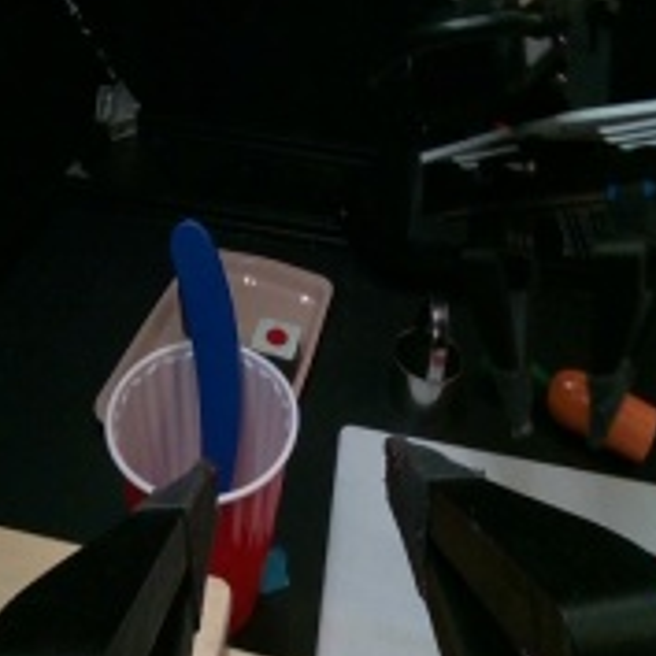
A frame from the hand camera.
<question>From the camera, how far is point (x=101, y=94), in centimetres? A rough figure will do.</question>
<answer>Close to 67 cm.</answer>
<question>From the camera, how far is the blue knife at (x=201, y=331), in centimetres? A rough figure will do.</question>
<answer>Close to 28 cm.</answer>
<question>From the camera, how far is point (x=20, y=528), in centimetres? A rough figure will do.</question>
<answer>Close to 33 cm.</answer>
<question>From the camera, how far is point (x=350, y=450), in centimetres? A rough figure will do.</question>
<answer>Close to 39 cm.</answer>
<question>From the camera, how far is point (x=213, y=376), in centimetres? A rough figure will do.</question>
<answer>Close to 29 cm.</answer>
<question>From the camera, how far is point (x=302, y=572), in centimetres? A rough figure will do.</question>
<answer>Close to 32 cm.</answer>
